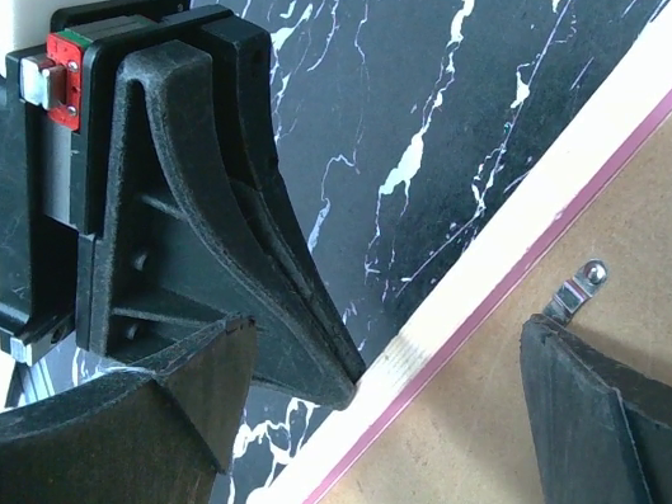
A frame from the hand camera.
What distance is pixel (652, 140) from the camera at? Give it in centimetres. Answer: 12.6 centimetres
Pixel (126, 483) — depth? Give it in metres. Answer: 0.087 metres
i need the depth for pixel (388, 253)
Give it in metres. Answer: 0.210 metres
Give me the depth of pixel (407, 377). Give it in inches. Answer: 6.7 inches
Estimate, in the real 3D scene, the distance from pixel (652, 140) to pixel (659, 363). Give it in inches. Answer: 2.1 inches
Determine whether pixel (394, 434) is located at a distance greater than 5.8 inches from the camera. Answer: yes
